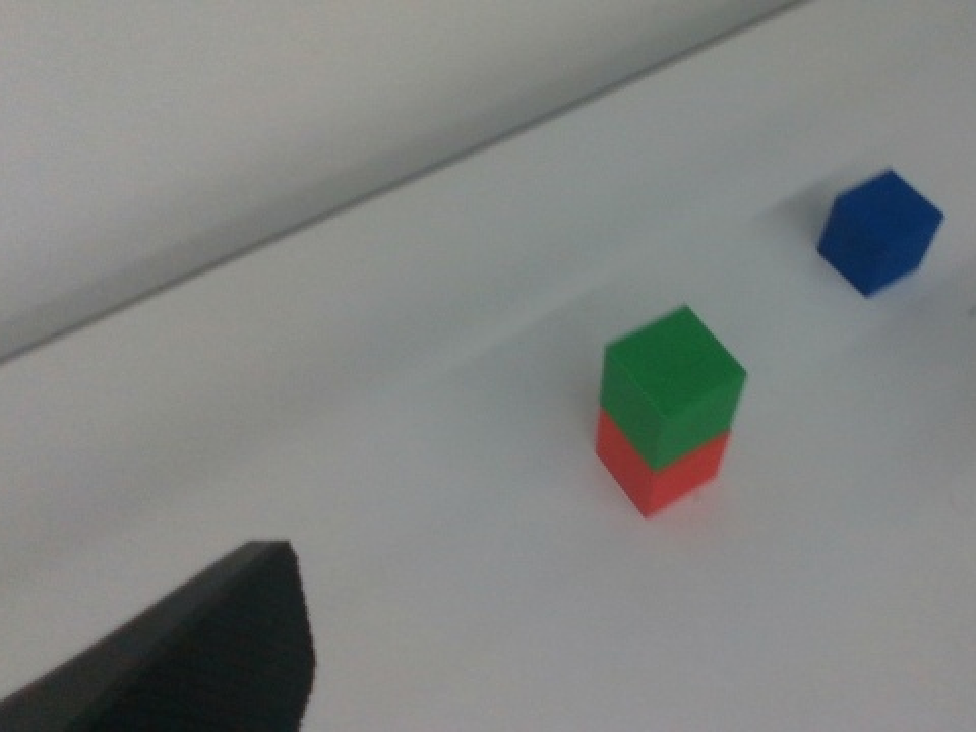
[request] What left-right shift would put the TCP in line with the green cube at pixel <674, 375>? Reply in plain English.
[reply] For the green cube at pixel <674, 375>: 1.9 centimetres to the right.
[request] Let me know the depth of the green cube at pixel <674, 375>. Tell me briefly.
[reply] Around 42.7 centimetres.
